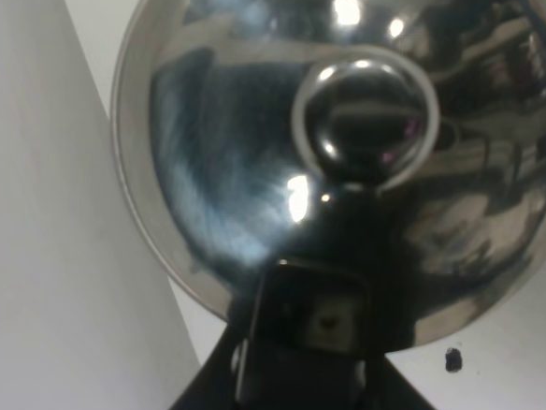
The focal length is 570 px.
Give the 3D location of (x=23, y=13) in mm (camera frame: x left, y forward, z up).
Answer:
(145, 336, 111)

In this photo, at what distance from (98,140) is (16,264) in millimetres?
86

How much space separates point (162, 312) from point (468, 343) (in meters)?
0.203

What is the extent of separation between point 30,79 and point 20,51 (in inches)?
0.66

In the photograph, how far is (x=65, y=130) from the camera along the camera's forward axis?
1.174 feet

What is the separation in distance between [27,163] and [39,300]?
0.272 ft

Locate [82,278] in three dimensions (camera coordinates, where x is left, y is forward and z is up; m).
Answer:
(0.122, 0.368, -0.047)

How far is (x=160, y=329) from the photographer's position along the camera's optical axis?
37.7 centimetres

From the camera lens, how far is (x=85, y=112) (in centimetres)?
34.1

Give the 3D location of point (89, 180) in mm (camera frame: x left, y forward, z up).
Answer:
(116, 363, 16)

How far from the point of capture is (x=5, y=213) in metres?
0.336

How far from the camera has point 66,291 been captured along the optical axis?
1.180 ft

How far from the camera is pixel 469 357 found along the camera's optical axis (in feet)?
0.787

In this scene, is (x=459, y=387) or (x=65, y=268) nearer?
(x=459, y=387)

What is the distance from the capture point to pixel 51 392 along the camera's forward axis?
340 millimetres

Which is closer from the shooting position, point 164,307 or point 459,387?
point 459,387

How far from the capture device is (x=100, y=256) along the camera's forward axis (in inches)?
14.81

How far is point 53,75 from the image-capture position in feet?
1.129

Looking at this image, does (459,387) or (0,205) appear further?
(0,205)

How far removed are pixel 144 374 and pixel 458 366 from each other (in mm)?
226

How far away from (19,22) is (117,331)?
0.658 feet
